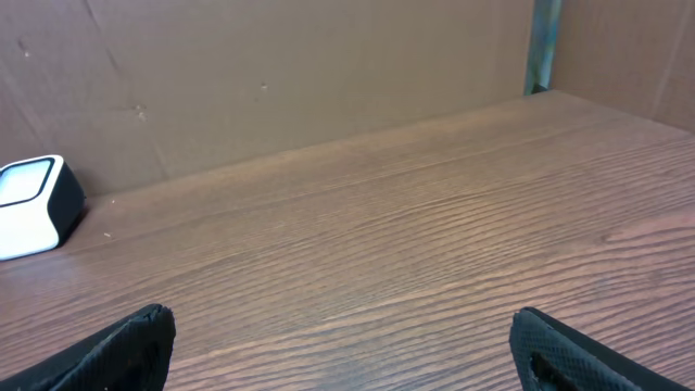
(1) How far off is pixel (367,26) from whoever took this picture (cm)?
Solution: It's 54.8cm away.
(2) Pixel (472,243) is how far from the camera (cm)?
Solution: 34.8cm.
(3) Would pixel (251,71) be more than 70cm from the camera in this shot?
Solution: No.
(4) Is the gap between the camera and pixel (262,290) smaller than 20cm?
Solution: No.
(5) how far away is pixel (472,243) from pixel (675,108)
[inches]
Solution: ~15.4in
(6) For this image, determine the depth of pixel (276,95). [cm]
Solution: That's 56.8cm.
